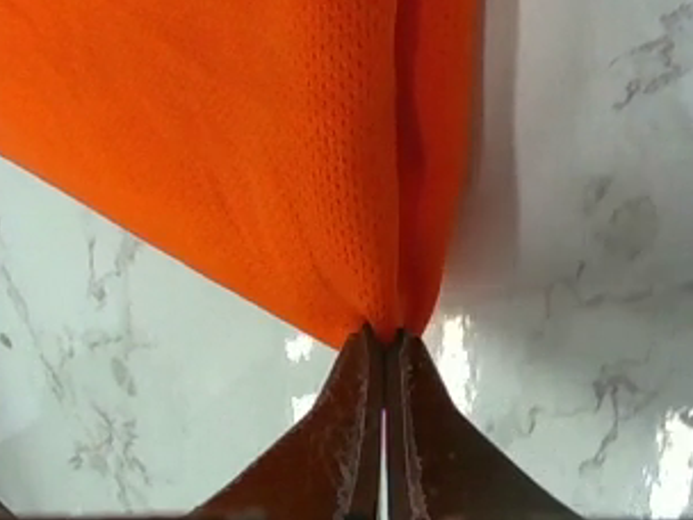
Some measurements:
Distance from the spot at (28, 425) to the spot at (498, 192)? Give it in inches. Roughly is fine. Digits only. 12
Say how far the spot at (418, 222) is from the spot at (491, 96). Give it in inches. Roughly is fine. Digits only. 1
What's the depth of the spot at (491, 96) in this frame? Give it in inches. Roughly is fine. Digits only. 5
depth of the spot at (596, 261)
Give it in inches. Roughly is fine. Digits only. 5
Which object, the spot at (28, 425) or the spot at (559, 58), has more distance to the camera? spot at (28, 425)
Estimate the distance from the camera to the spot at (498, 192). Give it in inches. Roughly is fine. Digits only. 6
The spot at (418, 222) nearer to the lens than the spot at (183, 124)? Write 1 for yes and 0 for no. 1
